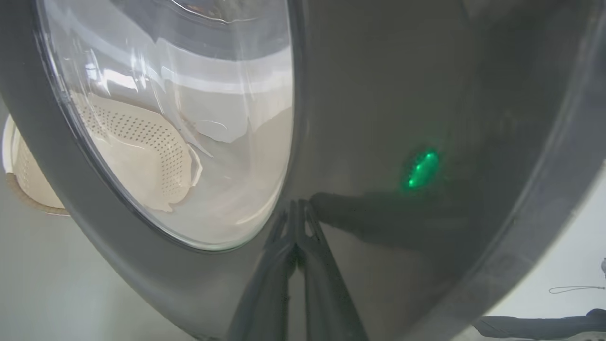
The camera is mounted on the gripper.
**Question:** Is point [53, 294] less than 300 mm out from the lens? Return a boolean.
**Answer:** False

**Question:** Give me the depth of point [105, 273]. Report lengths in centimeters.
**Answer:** That's 44.2 cm.

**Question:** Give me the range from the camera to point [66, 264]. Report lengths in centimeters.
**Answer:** It's about 40.4 cm away.

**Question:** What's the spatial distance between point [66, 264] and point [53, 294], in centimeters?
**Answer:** About 5.2 cm apart.

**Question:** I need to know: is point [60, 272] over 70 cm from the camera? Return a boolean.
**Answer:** False

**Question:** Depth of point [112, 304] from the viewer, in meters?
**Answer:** Roughly 0.429 m.

